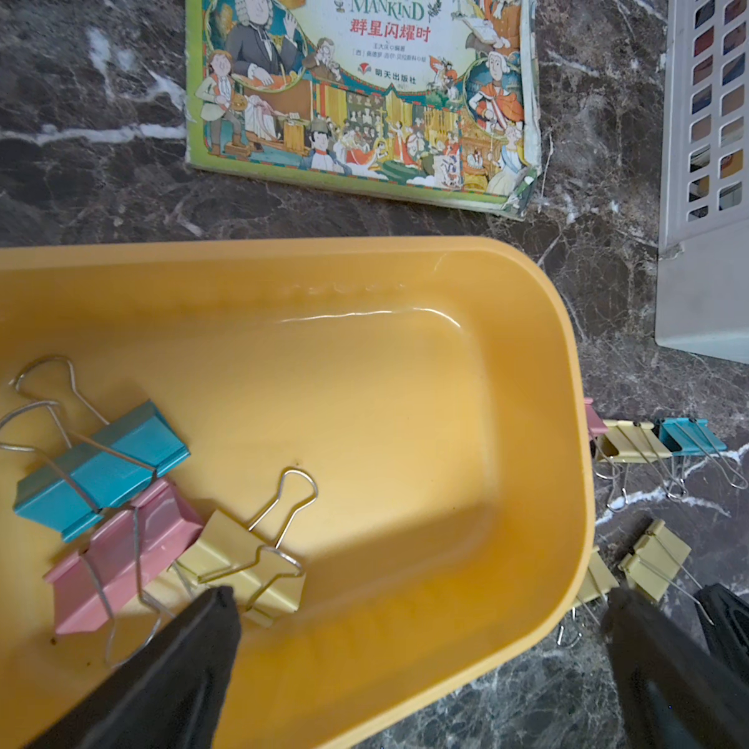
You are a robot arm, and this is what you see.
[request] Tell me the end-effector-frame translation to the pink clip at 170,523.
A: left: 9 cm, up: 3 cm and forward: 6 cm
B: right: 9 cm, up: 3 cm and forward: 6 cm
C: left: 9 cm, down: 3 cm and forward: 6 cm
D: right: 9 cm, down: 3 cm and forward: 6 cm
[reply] C
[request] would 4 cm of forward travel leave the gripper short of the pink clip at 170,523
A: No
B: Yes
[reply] B
